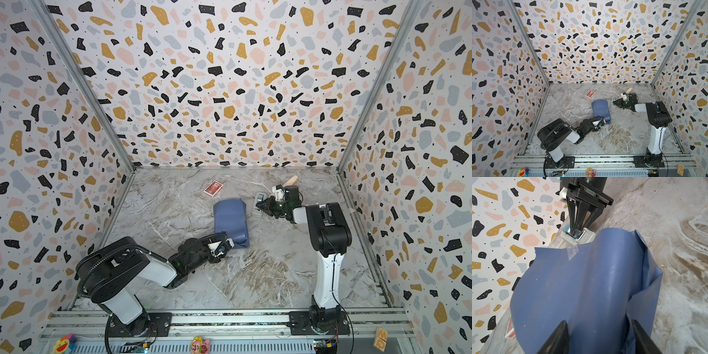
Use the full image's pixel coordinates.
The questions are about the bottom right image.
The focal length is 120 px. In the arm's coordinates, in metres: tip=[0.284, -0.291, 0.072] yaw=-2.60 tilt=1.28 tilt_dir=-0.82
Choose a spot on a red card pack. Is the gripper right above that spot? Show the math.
Red card pack: at (510, 329)
Going straight down, the gripper lands at: (599, 329)
Offset right in the picture ≈ -0.301 m
Offset up in the picture ≈ 0.056 m
Picture right, in the arm's axes = (cos(yaw), sin(yaw)) = (cos(-2.60), sin(-2.60)) = (-0.857, -0.516)
Picture up, in the arm's axes = (-sin(yaw), cos(yaw)) = (0.516, -0.857)
Move = offset right * picture right + offset up * picture up = -0.301 * (-0.857, -0.516) + 0.056 * (0.516, -0.857) = (0.287, 0.107) m
New position = tip + move = (0.284, -0.291) + (0.287, 0.107) = (0.571, -0.184) m
Distance to move = sqrt(0.287^2 + 0.107^2) = 0.306 m
Lined up (within 0.02 m)? 0.306 >= 0.02, so no
